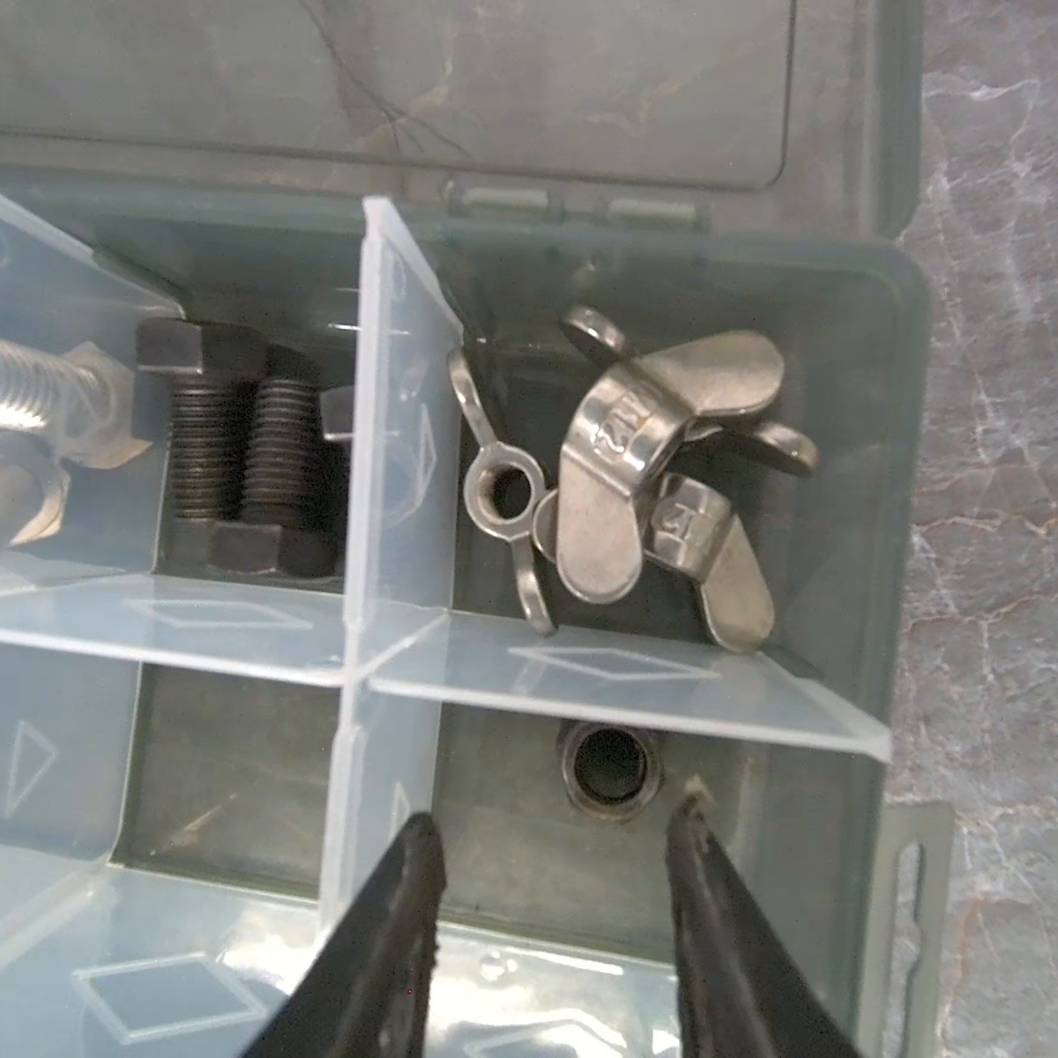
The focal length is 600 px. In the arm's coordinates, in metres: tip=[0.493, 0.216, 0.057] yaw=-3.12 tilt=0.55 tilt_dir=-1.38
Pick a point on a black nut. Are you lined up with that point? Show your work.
Black nut: pixel (247, 548)
Going straight down, the gripper lands at: (557, 773)
Gap right in the picture: about -0.059 m
Gap up in the picture: about 0.044 m
Picture right, in the arm's axes = (cos(yaw), sin(yaw)) = (cos(-3.12), sin(-3.12)) = (-1.000, -0.022)
Picture up, in the arm's axes = (-sin(yaw), cos(yaw)) = (0.022, -1.000)
Move = gap right * picture right + gap up * picture up = -0.059 * (-1.000, -0.022) + 0.044 * (0.022, -1.000) = (0.060, -0.043) m
Target = tip + move = (0.493, 0.216) + (0.060, -0.043) = (0.553, 0.173) m
Length of the move = sqrt(0.060^2 + (-0.043)^2) = 0.074 m
Lined up (within 0.02 m)? 0.074 >= 0.02, so no
